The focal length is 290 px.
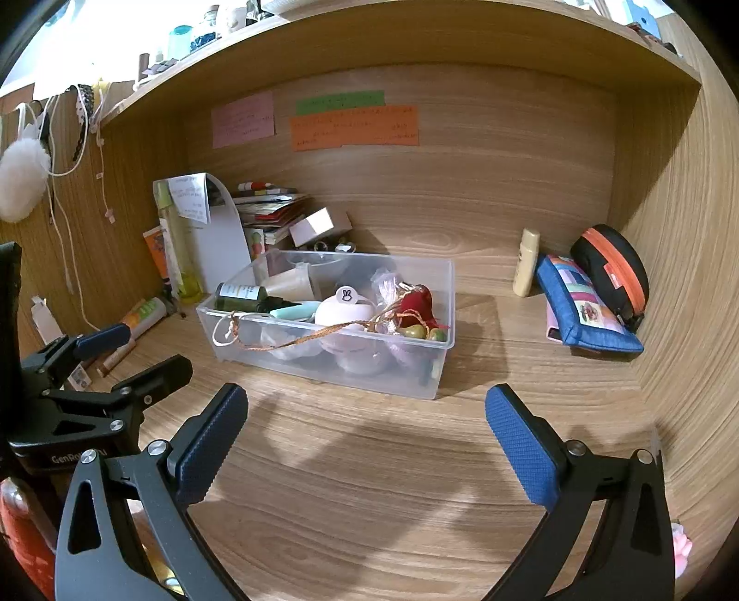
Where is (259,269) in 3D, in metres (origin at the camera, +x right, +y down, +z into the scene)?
(-0.144, -0.052, 0.369)

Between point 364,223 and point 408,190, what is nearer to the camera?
point 408,190

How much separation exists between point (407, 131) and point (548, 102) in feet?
0.73

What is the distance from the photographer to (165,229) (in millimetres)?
360

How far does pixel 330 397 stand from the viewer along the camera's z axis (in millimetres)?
266

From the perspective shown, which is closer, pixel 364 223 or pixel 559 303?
pixel 559 303

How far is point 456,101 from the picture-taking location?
312 millimetres

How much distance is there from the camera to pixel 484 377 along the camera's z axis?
0.27 m

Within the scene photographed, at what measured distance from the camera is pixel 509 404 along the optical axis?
0.09m

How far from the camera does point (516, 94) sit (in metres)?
0.28

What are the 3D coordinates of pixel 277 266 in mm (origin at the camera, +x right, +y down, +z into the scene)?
(-129, -60, 404)

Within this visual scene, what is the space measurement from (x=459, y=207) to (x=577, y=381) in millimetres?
294

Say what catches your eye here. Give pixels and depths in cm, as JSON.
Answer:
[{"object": "red pouch", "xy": [418, 303], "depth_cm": 25.2}]

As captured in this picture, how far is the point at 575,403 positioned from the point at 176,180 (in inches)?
22.88

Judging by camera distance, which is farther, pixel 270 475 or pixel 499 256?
pixel 499 256

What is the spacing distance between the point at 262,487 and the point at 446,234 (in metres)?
0.41

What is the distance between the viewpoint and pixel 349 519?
6.41 inches

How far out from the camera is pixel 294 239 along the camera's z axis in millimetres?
420
